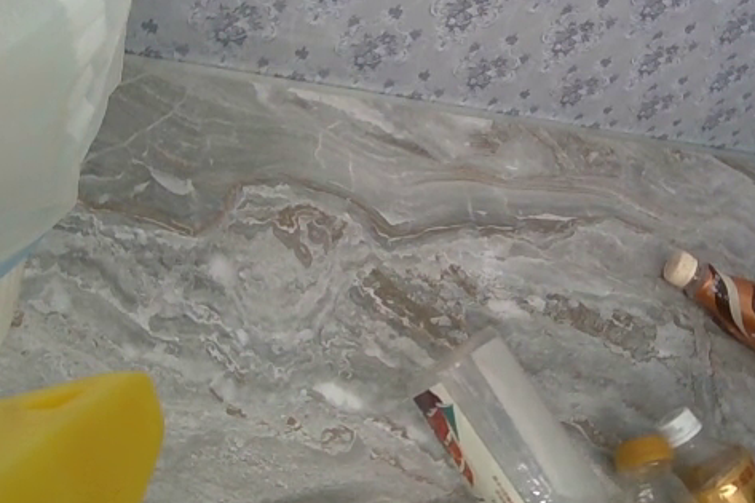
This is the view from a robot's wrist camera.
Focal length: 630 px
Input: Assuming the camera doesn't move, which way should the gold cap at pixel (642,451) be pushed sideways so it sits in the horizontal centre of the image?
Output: left
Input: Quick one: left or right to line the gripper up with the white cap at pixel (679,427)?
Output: right
